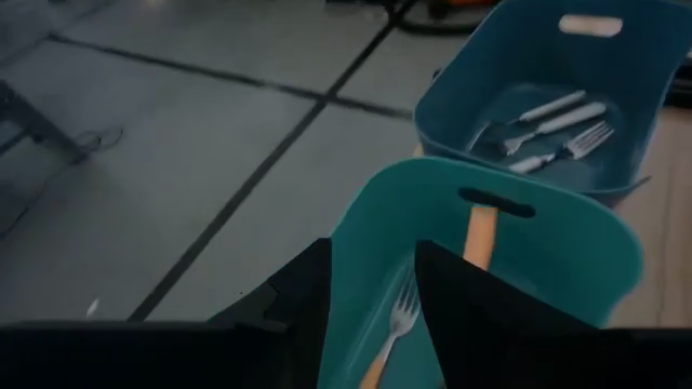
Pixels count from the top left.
If the image were rotated a full 360 degrees, which side would the teal bin seen at [568, 250] be on, right or left? -> Right.
In a right-to-left scan of the image, is the teal bin seen at [568, 250] met after or before the midpoint? -> Before.
